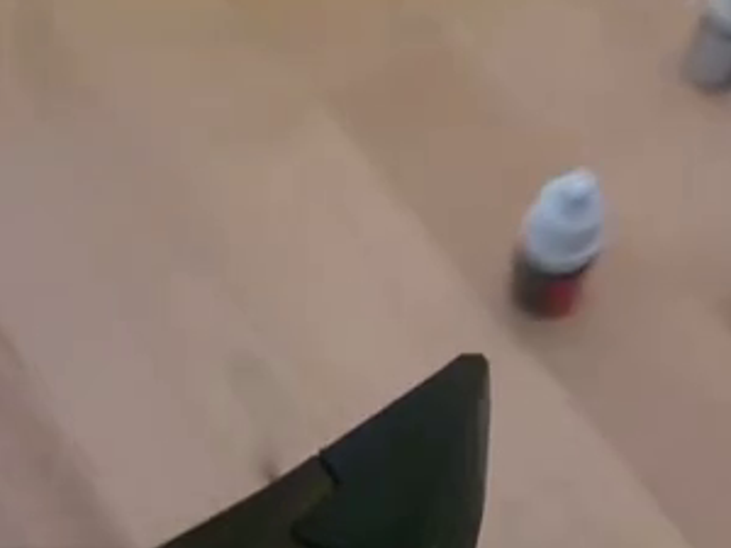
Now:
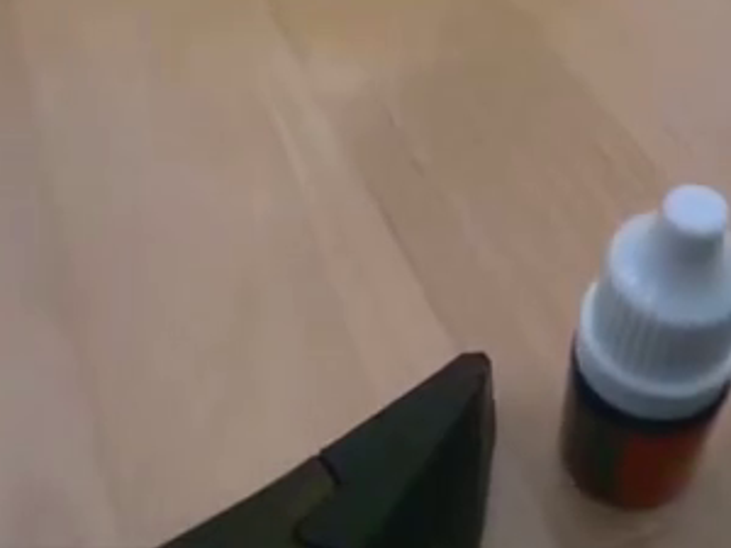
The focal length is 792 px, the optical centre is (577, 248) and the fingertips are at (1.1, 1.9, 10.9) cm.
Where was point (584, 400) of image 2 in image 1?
[529, 268]
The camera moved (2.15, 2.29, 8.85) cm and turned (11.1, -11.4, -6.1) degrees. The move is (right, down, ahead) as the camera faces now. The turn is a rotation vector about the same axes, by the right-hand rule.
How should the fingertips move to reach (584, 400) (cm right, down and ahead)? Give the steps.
In image 1: (529, 268)
Lens distortion: small
Without the rotation = (529, 268) rotated by (-11.1, 11.4, 6.1) degrees = (678, 428)
Shift in x = 678 - 584 = 94 px
Pixels from centre = 678 - 577 = 101 px
Depth = (focal length * move right - pixels from centre * move ahead) / shift = (792 * 2.15 - 101 * 8.85) / 94 = (1702.8 - 893.85) / 94 = 808.95 / 94 = 8.6 cm
Right of the camera = (x - centre x) * depth / focal length = (584 - 577) * 8.6 / 792 = 0.1 cm
Down from the camera = (y - centre y) * depth / focal length = (400 - 248) * 8.6 / 792 = 1.7 cm
Offset = (right, down, depth) - fingertips = (0.1, 1.7, 8.6) - (1.1, 1.9, 10.9) = (-1.0, -0.2, -2.3) cm
If I closed now, would that point be between the fingertips? maybe
